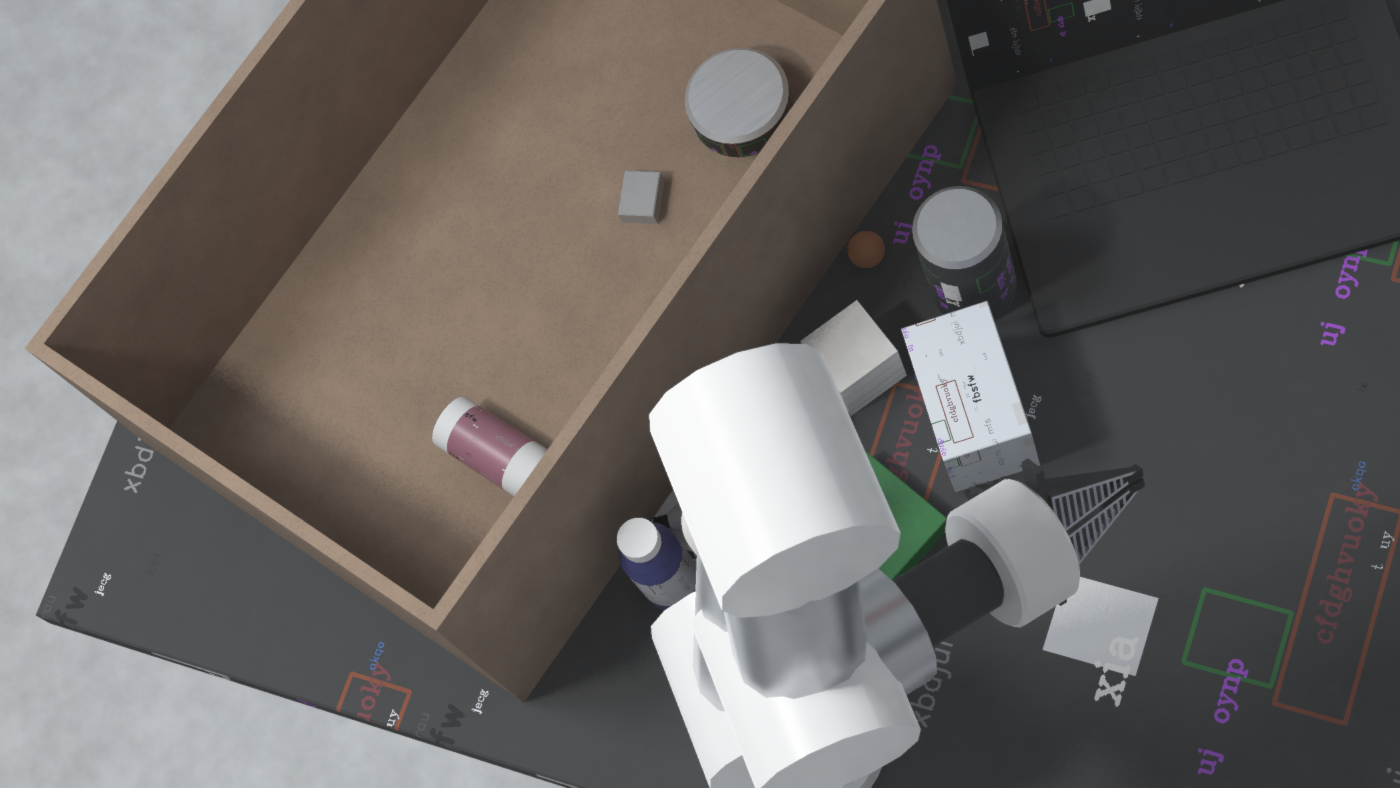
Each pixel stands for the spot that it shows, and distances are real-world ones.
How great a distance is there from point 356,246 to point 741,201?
43.4 centimetres

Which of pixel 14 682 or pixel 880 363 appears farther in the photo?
pixel 14 682

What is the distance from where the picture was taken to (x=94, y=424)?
120.01 inches

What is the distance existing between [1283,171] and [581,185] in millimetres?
558

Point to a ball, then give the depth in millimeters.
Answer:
[866, 249], 1964 millimeters

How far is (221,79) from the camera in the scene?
10.425ft

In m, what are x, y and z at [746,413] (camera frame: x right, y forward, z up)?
(0.025, 1.359, -0.010)

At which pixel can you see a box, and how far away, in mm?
[970,396], 1853 mm

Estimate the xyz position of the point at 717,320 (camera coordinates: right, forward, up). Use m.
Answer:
(0.013, 1.860, 0.054)

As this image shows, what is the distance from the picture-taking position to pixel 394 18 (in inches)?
80.10

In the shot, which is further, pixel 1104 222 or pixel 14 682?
pixel 14 682

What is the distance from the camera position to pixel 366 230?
2.090 metres

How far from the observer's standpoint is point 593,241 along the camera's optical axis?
2.043m

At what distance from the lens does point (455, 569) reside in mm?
1971

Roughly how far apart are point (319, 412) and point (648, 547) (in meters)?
0.363

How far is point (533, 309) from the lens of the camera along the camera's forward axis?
2034mm

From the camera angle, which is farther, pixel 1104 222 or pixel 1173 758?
pixel 1104 222

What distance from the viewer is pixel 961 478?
6.186 ft

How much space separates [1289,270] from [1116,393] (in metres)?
0.161
